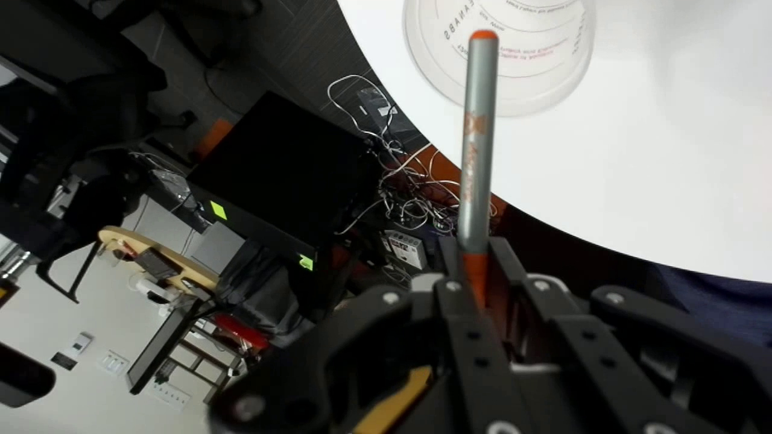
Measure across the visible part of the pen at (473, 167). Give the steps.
True span ~ 1.1 cm
Edge pixels: (461, 167), (491, 168)
Span in pixels = sqrt((491 - 461)**2 + (168 - 167)**2) = 30 px
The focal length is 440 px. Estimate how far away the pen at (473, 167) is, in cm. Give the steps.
Depth = focal length * true span / span in pixels = 440 * 1.1 / 30 = 16.1 cm
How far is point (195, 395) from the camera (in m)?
3.944
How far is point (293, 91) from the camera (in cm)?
184.2
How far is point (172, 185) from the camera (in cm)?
350.9
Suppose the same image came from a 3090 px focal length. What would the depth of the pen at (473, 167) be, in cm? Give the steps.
Depth = focal length * true span / span in pixels = 3090 * 1.1 / 30 = 113.3 cm
